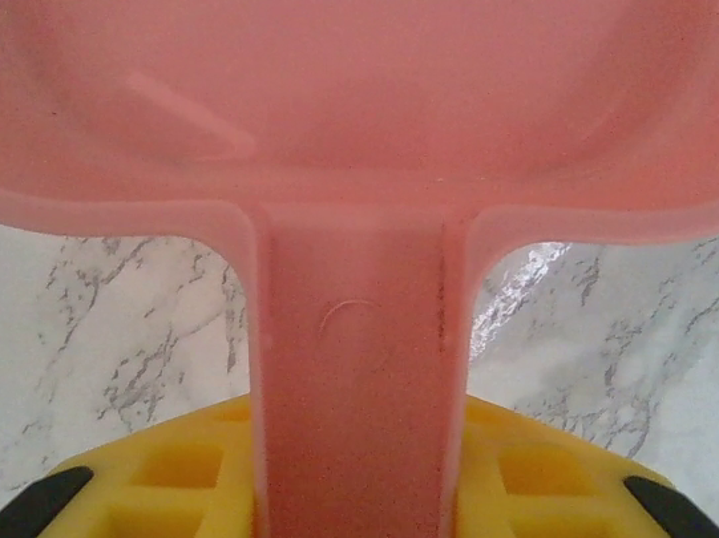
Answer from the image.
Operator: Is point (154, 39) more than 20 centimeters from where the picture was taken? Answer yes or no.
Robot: No.
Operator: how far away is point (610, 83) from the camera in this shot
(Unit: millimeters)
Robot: 91 millimeters.
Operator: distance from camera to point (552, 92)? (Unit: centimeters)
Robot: 9.2 centimeters.
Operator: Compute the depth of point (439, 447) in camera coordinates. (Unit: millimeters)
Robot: 62 millimeters.
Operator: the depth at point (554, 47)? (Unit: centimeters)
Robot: 9.1 centimeters.
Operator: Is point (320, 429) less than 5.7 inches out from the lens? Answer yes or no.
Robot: Yes.
